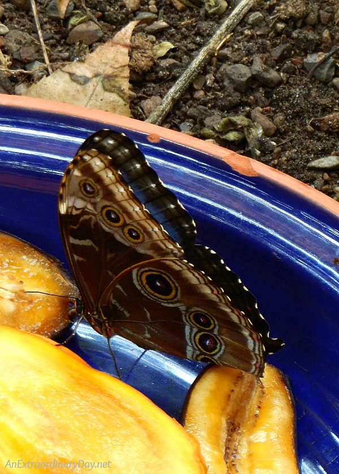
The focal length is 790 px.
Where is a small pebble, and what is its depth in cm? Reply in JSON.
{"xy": [85, 33], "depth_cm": 41.4}
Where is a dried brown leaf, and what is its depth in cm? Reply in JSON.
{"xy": [94, 77], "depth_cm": 36.9}
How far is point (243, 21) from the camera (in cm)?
41.8
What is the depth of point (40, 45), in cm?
41.2
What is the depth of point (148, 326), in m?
0.32
